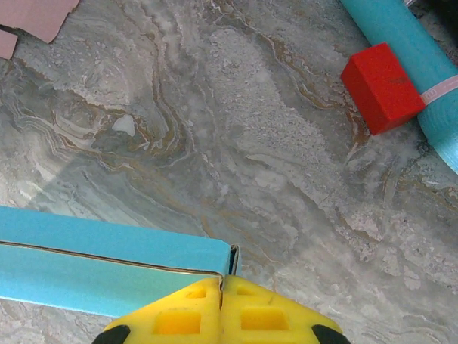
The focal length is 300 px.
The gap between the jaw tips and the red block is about two hundred two millimetres.
